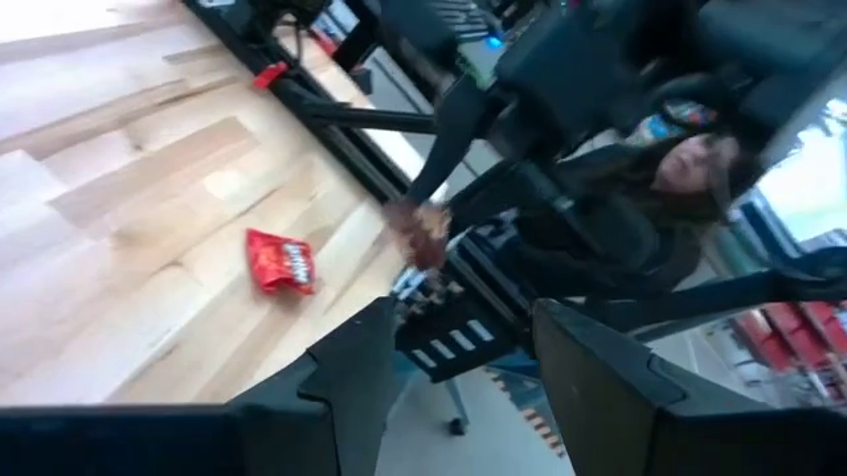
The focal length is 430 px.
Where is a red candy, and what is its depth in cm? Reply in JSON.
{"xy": [282, 259], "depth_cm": 42.9}
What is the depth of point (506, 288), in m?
0.68
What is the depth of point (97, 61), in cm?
40.2
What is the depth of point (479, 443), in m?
1.74
